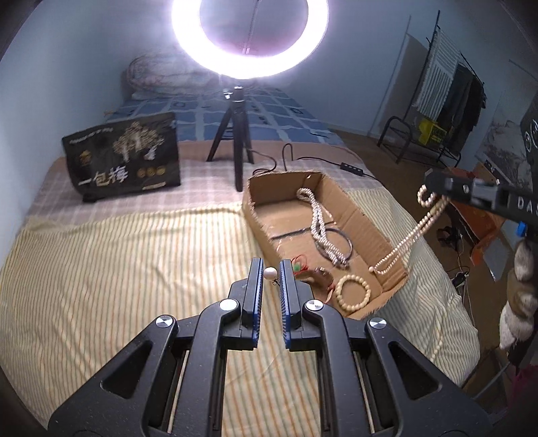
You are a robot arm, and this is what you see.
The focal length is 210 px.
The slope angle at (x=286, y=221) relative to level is 2 degrees.
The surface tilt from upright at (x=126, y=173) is 13 degrees.
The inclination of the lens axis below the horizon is 45 degrees.
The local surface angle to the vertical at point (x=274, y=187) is 10 degrees.
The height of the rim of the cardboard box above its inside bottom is 2.2 in.
